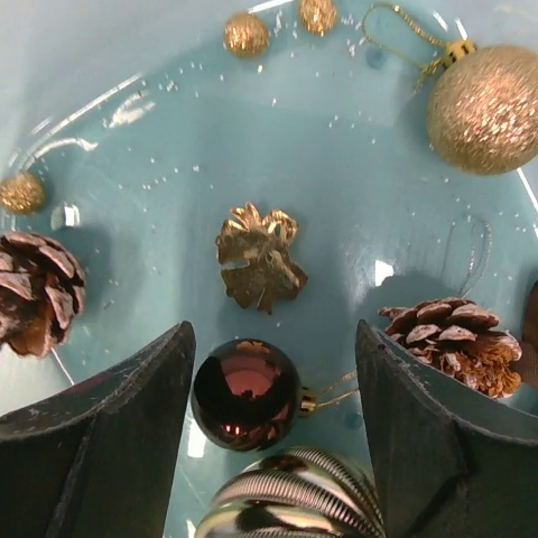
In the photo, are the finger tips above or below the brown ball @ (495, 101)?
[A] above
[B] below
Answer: B
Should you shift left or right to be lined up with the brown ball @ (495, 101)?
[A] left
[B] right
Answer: B
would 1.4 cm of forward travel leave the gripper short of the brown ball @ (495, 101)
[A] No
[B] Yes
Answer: B
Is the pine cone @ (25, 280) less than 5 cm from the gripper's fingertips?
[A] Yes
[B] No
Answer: B
